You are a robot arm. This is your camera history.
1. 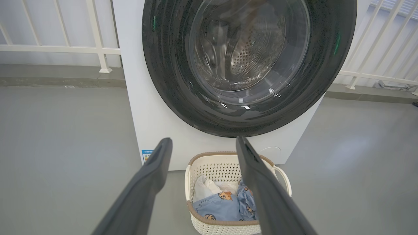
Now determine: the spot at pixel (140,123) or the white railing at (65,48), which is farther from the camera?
white railing at (65,48)

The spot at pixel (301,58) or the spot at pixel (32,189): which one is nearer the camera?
spot at pixel (301,58)

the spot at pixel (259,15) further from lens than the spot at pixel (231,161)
No

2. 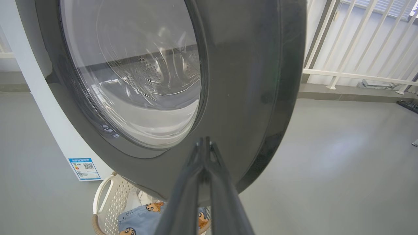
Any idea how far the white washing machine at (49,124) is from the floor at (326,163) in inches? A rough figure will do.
41

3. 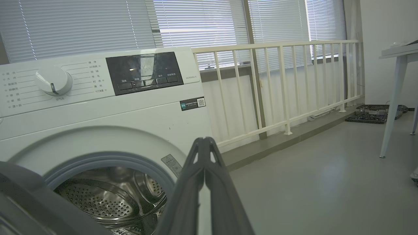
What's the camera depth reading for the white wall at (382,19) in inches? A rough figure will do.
72

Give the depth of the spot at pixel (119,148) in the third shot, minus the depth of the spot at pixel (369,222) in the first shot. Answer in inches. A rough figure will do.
-7

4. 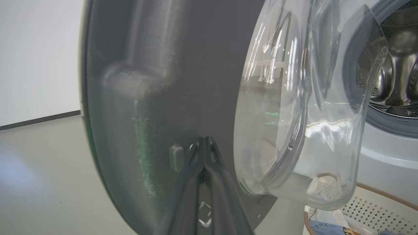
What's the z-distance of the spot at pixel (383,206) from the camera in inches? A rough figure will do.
16

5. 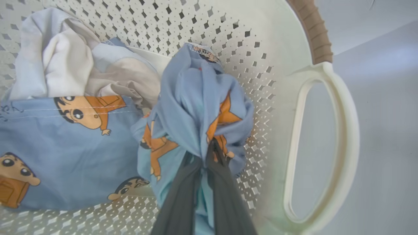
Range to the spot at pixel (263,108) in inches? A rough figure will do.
5

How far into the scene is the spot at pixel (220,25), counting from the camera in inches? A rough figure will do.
6

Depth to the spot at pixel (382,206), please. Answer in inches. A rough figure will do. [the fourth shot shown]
16

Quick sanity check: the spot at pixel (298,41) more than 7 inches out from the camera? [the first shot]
Yes

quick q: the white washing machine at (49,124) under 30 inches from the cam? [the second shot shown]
Yes

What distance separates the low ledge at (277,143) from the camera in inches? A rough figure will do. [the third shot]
60

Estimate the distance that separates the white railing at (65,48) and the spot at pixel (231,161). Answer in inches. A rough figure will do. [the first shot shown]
51

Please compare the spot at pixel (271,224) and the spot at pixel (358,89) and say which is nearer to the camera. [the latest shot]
spot at pixel (271,224)

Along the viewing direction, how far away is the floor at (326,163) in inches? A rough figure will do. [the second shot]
30

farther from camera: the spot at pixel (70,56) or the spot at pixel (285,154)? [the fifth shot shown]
spot at pixel (70,56)

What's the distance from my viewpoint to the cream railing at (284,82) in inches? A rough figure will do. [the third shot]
63

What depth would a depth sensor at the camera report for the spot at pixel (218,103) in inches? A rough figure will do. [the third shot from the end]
55

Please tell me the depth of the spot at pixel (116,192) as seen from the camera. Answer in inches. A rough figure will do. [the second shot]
17

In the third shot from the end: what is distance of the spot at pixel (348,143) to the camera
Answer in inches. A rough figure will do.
53

